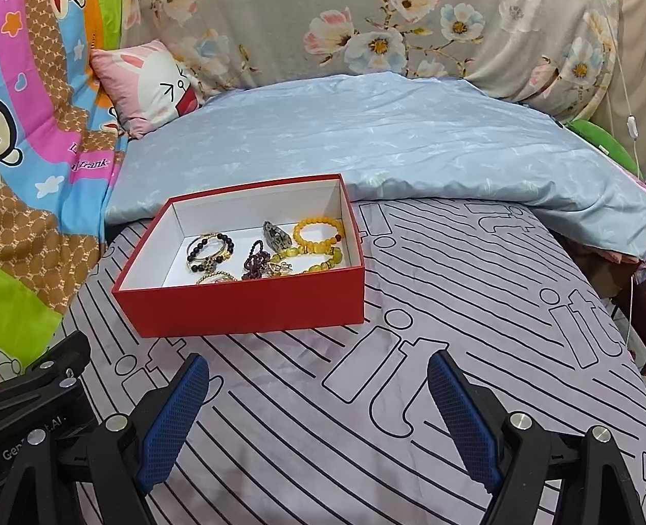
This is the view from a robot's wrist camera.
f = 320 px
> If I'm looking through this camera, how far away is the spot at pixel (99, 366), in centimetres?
From where the picture was taken, the spot at pixel (99, 366) is about 25.1 centimetres away.
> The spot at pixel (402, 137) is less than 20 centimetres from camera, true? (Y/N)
N
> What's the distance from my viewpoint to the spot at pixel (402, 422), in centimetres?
The spot at pixel (402, 422) sits 20.5 centimetres from the camera.
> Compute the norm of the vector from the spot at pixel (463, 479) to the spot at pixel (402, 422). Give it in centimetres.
The actual distance between the spot at pixel (463, 479) and the spot at pixel (402, 422) is close to 6.4 centimetres.
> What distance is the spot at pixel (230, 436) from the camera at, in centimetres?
The spot at pixel (230, 436) sits 20.6 centimetres from the camera.
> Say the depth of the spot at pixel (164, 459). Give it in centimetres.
Relative to the camera, the spot at pixel (164, 459) sits at a depth of 6.4 centimetres.
